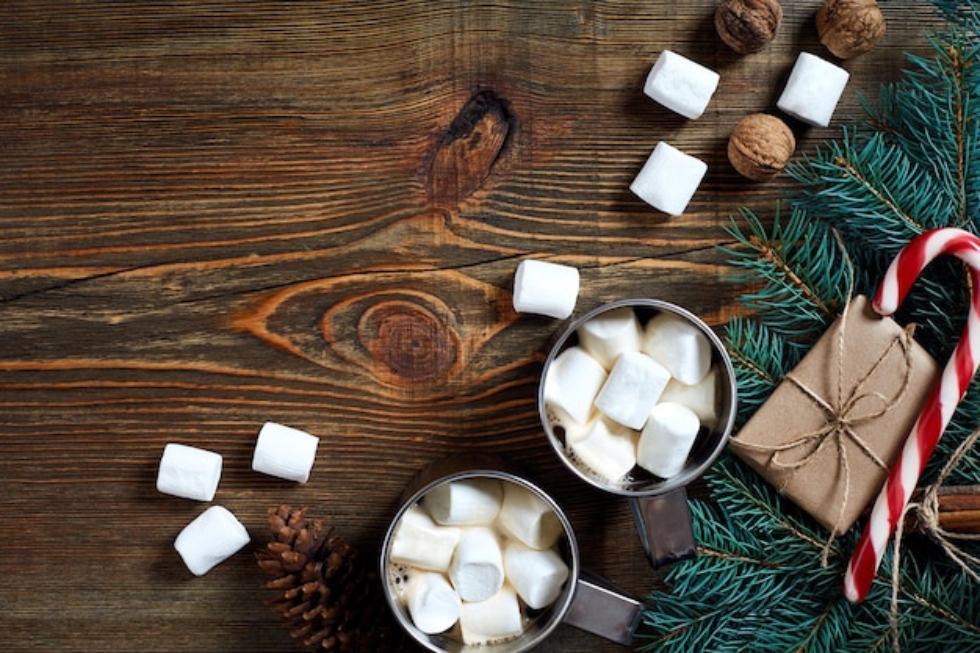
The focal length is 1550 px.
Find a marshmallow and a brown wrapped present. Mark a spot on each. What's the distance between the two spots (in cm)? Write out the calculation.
Marshmallow: pixel (573, 382), depth ≈ 63.1 cm
Brown wrapped present: pixel (841, 415), depth ≈ 63.6 cm
Difference in the image plane ≈ 11.1 cm
Depth difference = 63.6 - 63.1 = 0.5 cm
Distance = sqrt(difference in the image plane^2 + depth difference^2) = sqrt(11.1^2 + 0.5^2) = 11.1 cm
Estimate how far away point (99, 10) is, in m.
0.671
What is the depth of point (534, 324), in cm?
67.4
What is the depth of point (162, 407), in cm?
67.8
